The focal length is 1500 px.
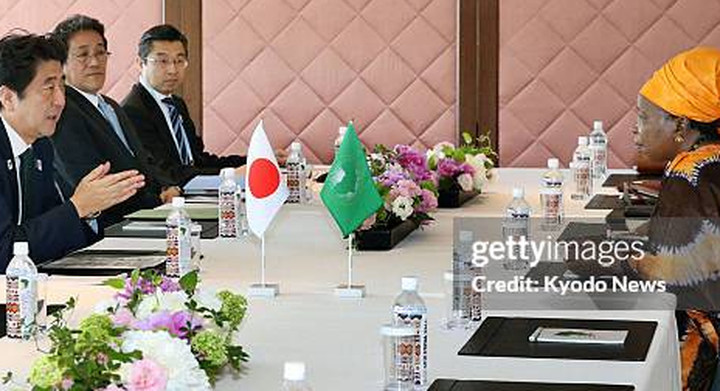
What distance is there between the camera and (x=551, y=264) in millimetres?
4097

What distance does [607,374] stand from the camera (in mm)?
2875

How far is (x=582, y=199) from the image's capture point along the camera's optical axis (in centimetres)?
593

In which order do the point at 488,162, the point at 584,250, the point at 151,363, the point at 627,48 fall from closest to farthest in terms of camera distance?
1. the point at 151,363
2. the point at 584,250
3. the point at 488,162
4. the point at 627,48

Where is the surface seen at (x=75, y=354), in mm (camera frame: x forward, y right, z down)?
(2230, -423, 236)

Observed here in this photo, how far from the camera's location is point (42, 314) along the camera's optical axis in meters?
3.23

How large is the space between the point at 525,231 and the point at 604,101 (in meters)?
3.50

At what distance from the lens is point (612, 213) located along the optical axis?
536 cm

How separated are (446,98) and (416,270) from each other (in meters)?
4.17

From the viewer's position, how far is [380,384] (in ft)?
9.13

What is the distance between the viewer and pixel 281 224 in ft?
15.7

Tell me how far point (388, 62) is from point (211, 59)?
990mm

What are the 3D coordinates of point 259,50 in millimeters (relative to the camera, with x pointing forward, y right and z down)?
(8315, -556, -806)

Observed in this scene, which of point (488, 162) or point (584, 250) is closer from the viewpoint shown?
point (584, 250)

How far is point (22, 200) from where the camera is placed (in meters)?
4.43

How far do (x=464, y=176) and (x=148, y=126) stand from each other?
5.64 feet

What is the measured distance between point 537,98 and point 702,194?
179 inches

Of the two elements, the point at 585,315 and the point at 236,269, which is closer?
the point at 585,315

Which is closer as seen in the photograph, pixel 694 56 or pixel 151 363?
pixel 151 363

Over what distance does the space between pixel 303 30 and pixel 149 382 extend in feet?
20.2

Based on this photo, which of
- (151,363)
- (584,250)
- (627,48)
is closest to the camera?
(151,363)

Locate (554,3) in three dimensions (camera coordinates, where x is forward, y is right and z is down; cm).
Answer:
(798, 104, -102)

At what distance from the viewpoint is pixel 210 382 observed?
8.68 ft
